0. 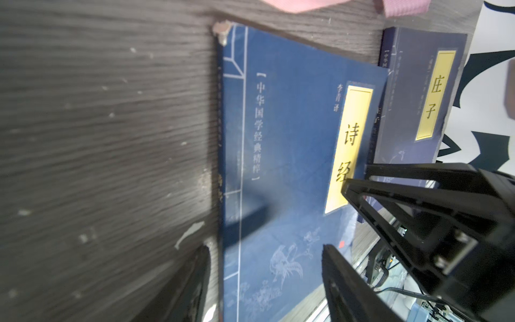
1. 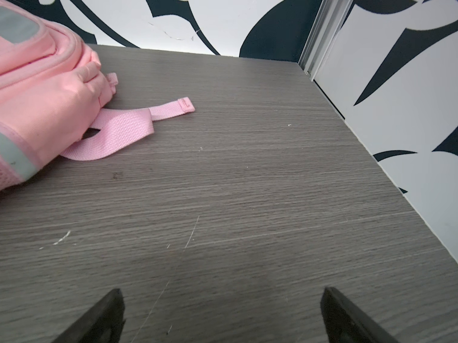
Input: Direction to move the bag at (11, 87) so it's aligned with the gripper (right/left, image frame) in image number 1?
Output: right
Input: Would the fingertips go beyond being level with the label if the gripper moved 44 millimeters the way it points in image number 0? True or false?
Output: False.
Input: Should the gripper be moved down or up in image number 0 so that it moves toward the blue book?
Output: up
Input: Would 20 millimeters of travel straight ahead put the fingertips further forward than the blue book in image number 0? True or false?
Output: False.
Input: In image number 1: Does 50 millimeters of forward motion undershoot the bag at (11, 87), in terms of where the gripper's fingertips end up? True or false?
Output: True.
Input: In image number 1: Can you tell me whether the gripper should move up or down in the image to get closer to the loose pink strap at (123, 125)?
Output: up
